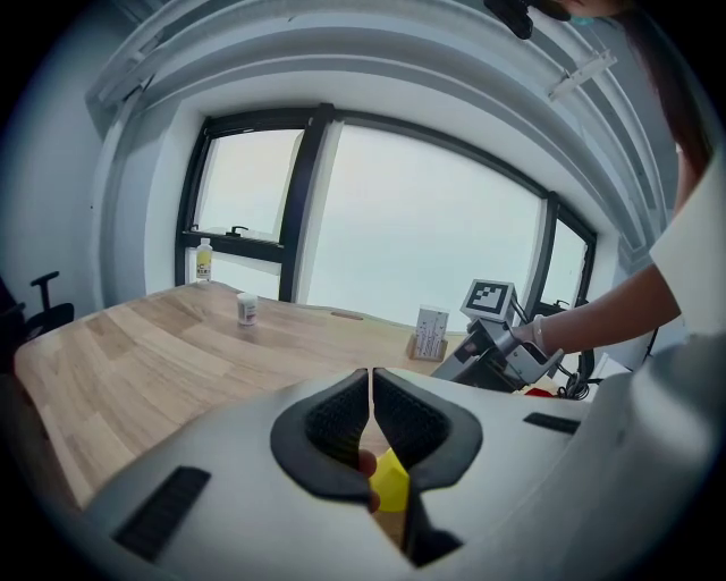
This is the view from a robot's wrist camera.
[request] Which sits in front relative to the camera, the spot at [329, 182] or the spot at [224, 372]?
[reply] spot at [224, 372]
[request] Work out how far the spot at [406, 211] is from the camera's viewpoint. Give it in mm. Leave out the unit.
[reply] 899
[request] Please determine how far apart the spot at [406, 211] and the spot at [224, 372] are. Give it in mm. Leave out the unit.
[reply] 1001
[request] Could you estimate how far the spot at [347, 253] is from the camera, in mm? Leave out the unit.
[reply] 944
[request] Could you estimate how far the spot at [423, 347] is from the camera, in mm? Leave out the unit.
[reply] 430
